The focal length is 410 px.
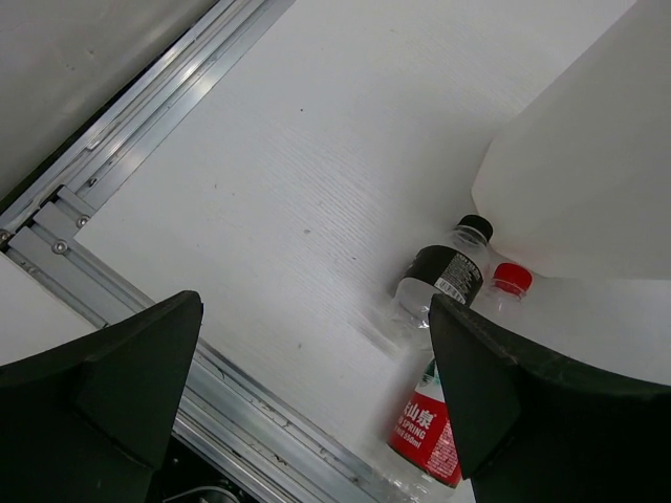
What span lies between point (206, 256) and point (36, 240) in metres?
0.15

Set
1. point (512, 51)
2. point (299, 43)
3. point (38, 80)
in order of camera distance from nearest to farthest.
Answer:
point (38, 80) → point (299, 43) → point (512, 51)

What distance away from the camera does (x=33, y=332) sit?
338mm

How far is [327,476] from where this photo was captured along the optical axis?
0.36m

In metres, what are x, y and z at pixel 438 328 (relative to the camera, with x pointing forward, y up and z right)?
(0.137, -0.024, 0.037)

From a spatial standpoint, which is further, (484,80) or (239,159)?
(484,80)

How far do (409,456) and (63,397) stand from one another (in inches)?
11.81

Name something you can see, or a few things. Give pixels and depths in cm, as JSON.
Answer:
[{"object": "bin wall", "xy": [587, 169], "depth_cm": 23.9}, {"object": "dark-capped bottle", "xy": [446, 277], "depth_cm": 33.0}, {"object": "aluminium rail", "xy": [127, 137], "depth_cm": 38.7}]

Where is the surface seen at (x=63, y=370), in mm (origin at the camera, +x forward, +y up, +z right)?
(78, -22, -50)

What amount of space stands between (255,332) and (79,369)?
0.952 feet

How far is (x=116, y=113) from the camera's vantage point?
0.40m

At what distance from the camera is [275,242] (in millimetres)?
379

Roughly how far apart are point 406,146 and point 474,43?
14.3cm

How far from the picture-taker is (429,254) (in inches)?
13.79

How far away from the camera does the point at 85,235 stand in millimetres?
357

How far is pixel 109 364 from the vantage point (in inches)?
3.55

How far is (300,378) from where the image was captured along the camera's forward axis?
0.37 metres

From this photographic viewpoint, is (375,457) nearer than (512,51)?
Yes
